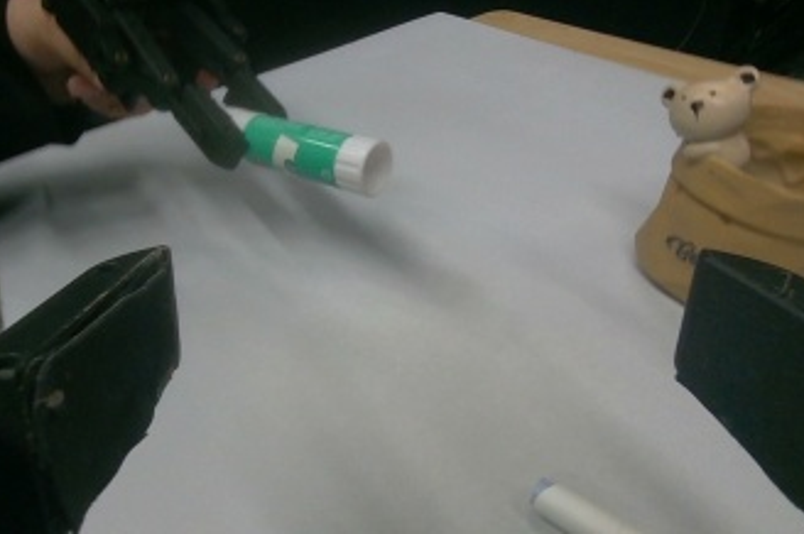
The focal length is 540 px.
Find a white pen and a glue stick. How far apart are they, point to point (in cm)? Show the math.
White pen: pixel (562, 505), depth ≈ 17.7 cm
Glue stick: pixel (332, 157), depth ≈ 22.7 cm
Gap across the image ≈ 14.8 cm
Depth gap = 22.7 - 17.7 = 5.0 cm
Total distance = √(gap across the image² + depth gap²) = √(14.8² + 5.0²) = 15.6 cm
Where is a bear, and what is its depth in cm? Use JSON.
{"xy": [709, 104], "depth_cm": 20.1}
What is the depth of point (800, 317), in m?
0.067
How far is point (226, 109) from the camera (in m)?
0.270
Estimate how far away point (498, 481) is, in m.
0.198
